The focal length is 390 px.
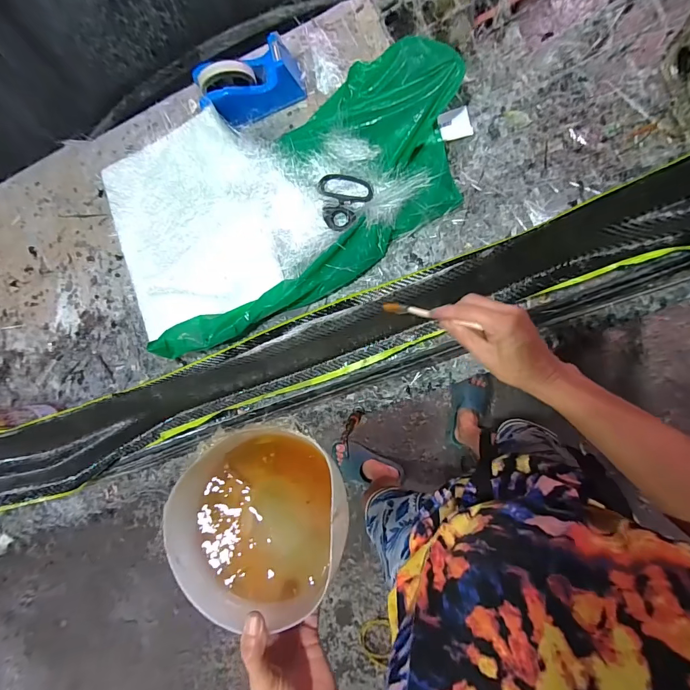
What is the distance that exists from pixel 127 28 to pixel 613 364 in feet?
5.91

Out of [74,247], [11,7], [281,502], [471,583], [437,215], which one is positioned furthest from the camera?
[11,7]

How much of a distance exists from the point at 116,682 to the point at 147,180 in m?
2.10

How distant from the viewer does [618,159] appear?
0.55 m

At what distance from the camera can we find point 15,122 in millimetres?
1216

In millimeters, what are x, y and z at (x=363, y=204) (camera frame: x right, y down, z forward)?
(29, -219, 611)

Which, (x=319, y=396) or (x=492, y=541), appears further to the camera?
(x=319, y=396)

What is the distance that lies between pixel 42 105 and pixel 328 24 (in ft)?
3.68

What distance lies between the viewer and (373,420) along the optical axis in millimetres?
1409

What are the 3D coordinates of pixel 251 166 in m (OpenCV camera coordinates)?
(-0.154, -0.291, 0.638)

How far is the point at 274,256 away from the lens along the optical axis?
63.6cm

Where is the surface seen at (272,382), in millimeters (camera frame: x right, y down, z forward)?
(-117, 60, 625)

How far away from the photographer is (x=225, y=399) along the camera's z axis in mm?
631

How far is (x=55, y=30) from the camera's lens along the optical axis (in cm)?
108.7

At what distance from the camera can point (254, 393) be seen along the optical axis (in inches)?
24.95

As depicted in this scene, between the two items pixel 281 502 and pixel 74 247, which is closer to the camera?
pixel 281 502

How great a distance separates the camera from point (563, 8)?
0.57 metres

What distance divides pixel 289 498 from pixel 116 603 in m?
1.90

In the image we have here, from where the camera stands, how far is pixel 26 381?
78.1cm

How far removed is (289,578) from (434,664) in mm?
164

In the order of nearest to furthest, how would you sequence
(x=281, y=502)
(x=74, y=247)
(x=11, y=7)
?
1. (x=281, y=502)
2. (x=74, y=247)
3. (x=11, y=7)

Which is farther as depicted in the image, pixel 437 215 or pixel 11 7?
pixel 11 7

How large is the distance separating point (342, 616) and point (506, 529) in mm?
1335
